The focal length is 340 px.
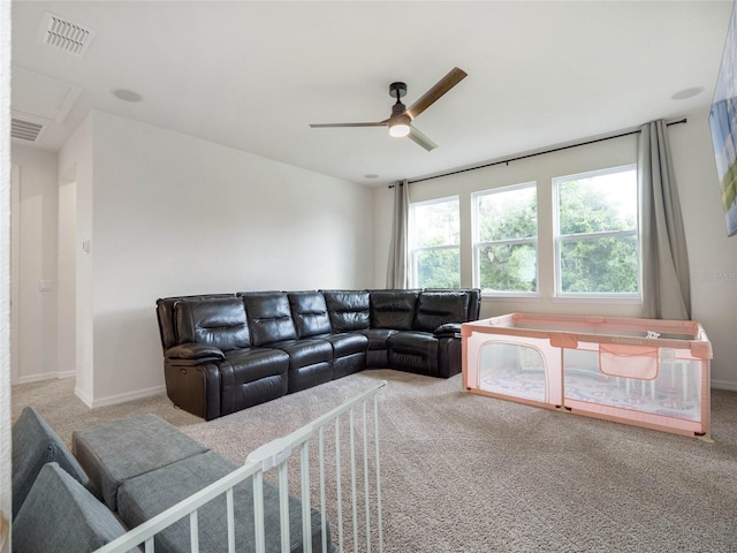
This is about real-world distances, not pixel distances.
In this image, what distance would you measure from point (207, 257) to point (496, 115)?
348cm

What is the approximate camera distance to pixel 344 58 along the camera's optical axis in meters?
2.51

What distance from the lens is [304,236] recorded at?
5.09 metres

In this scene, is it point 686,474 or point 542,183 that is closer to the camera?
point 686,474

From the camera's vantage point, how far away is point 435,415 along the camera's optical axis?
9.39 feet

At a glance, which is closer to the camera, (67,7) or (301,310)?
(67,7)

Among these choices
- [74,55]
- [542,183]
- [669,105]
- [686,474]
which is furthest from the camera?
[542,183]

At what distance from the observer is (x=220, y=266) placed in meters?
4.10

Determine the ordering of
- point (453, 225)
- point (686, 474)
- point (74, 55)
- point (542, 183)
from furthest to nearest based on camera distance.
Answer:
1. point (453, 225)
2. point (542, 183)
3. point (74, 55)
4. point (686, 474)

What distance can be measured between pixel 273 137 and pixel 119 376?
2.93 m

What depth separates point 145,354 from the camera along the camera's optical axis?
11.5ft

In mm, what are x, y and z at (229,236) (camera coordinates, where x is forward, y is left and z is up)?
(4184, 1685, 482)

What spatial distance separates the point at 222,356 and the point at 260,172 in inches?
101

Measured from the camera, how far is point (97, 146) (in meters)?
3.22

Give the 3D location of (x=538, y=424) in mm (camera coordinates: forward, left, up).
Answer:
(2668, -1315, -1146)

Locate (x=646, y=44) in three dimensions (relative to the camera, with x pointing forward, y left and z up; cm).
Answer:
(241, -195, 163)

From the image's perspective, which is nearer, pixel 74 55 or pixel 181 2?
pixel 181 2

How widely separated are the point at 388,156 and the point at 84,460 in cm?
418

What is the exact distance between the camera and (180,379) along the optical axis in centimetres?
303

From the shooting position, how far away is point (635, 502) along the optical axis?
1754mm

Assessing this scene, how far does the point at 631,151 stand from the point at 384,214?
3527mm

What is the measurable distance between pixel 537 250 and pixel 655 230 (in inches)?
47.2

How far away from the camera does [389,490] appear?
6.16 feet
